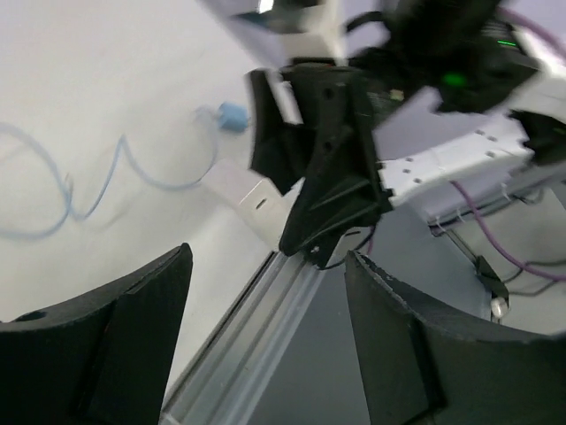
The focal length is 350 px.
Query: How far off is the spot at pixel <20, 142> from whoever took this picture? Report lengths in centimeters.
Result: 40.8 cm.
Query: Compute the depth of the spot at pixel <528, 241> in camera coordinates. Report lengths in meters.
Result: 0.898 m.
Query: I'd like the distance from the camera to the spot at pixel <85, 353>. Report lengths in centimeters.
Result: 7.0 cm.
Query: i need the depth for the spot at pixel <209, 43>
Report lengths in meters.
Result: 0.680 m.
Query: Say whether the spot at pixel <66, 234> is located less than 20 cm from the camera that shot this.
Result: Nope.
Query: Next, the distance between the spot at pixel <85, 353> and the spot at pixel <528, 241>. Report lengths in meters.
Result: 1.076 m.
